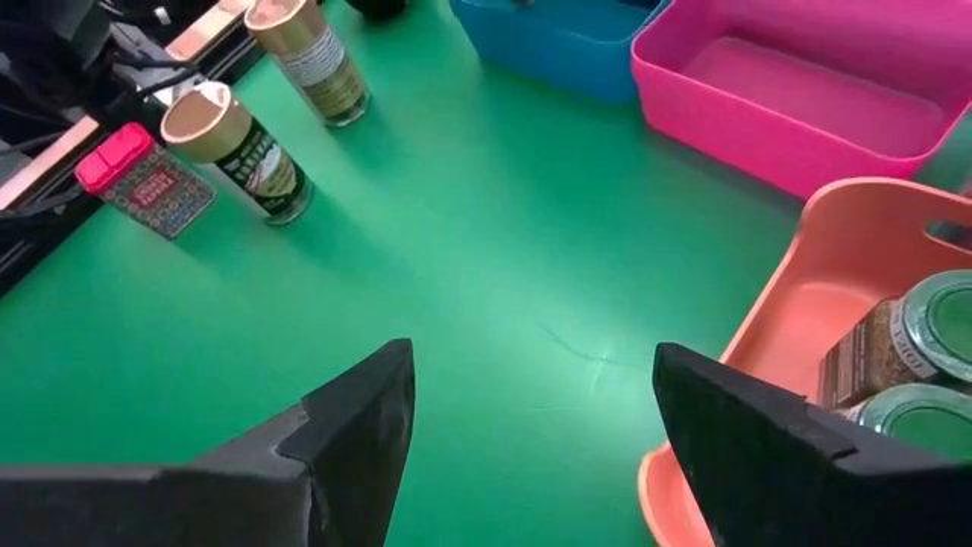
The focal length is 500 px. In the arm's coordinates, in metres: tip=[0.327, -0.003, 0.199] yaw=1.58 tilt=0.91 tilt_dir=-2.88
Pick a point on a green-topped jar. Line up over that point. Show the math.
Green-topped jar: at (905, 347)
Going straight down, the gripper lands at: (619, 480)
Offset right in the image: about 0.115 m
Offset up in the image: about 0.029 m
Image right, in the arm's axes = (cos(yaw), sin(yaw)) = (cos(1.58), sin(1.58)) = (-0.009, 1.000)
Image up, in the arm's axes = (-sin(yaw), cos(yaw)) = (-1.000, -0.009)
Move = offset right * image right + offset up * image up = 0.115 * (-0.009, 1.000) + 0.029 * (-1.000, -0.009) = (-0.030, 0.115) m
Target = tip + move = (0.327, -0.003) + (-0.030, 0.115) = (0.297, 0.112) m
Distance to move = sqrt((-0.030)^2 + 0.115^2) = 0.119 m
Lined up before moving (within 0.02 m)? 0.119 >= 0.02, so no
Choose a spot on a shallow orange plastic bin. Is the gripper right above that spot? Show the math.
Shallow orange plastic bin: at (861, 252)
Going straight down, the gripper lands at: (619, 480)
Offset right in the image: about 0.146 m
Offset up in the image: about 0.109 m
Image right, in the arm's axes = (cos(yaw), sin(yaw)) = (cos(1.58), sin(1.58)) = (-0.009, 1.000)
Image up, in the arm's axes = (-sin(yaw), cos(yaw)) = (-1.000, -0.009)
Move = offset right * image right + offset up * image up = 0.146 * (-0.009, 1.000) + 0.109 * (-1.000, -0.009) = (-0.110, 0.145) m
Target = tip + move = (0.327, -0.003) + (-0.110, 0.145) = (0.217, 0.142) m
Distance to move = sqrt((-0.110)^2 + 0.145^2) = 0.182 m
Lined up (within 0.02 m)? 0.182 >= 0.02, so no
